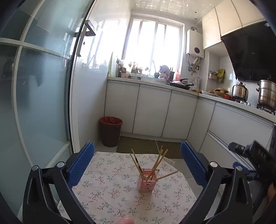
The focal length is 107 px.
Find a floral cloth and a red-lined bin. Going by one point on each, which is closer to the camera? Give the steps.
Floral cloth: at (110, 192), depth ≈ 37.3 cm
Red-lined bin: at (110, 131), depth ≈ 109.2 cm
Comparison: 37.3 < 109.2
Closer: floral cloth
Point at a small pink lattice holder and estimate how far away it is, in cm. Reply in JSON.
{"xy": [147, 184], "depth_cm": 39.2}
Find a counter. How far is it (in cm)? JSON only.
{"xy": [224, 100], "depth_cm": 73.9}
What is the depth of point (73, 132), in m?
0.431
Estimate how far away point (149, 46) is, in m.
1.708
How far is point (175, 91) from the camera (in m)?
1.259
